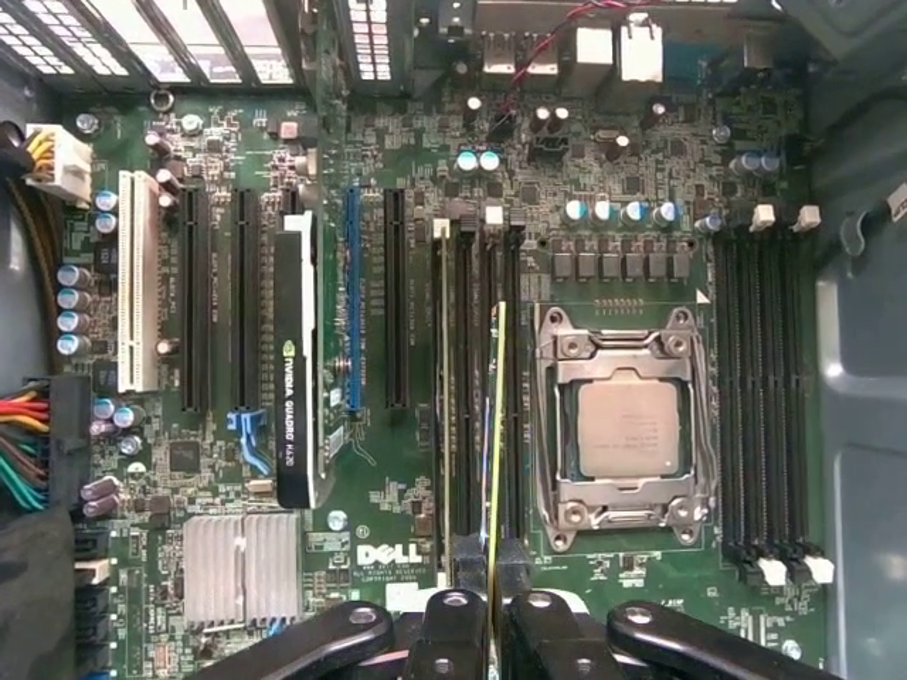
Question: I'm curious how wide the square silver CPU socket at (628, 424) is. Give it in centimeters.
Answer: Maybe 4.4 centimeters.

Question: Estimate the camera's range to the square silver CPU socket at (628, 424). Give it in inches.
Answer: Maybe 9.3 inches.

